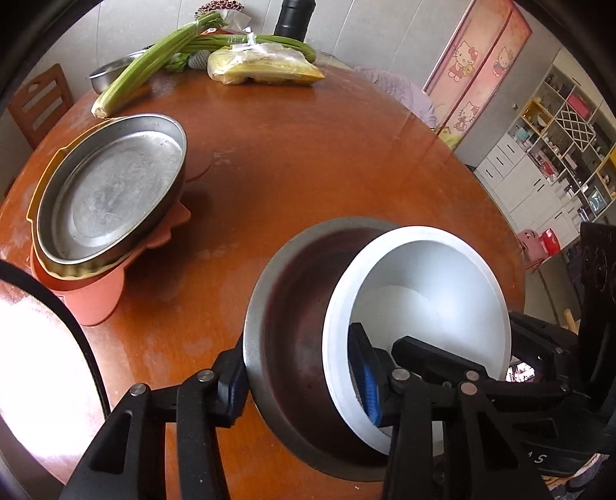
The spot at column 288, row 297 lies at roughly 0.11 meters from the camera.
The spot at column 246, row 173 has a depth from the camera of 0.20 meters.
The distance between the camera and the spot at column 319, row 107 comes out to 0.32 meters.
